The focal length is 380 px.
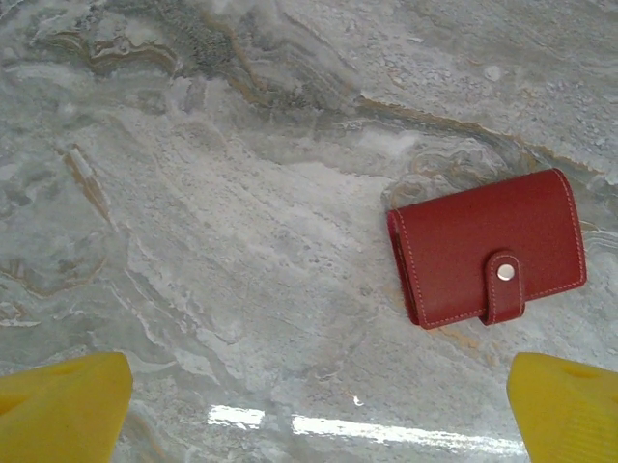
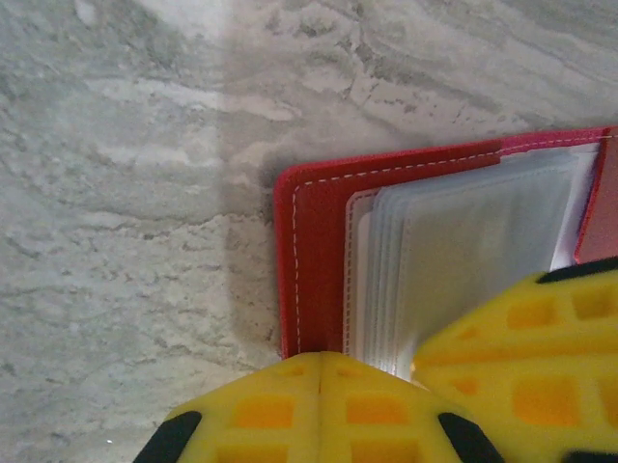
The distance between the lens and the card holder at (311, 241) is 3.0 in.
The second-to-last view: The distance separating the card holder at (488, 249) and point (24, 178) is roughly 11.1 in.
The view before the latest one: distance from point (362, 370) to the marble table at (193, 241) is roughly 5.2 in
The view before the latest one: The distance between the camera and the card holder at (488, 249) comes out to 8.6 in.
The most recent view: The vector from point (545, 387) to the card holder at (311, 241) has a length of 1.9 in.
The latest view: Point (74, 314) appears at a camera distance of 2.6 in.
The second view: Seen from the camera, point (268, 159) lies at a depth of 2.8 in.
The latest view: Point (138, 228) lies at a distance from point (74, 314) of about 0.8 in.
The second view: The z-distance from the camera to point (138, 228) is 2.6 in.
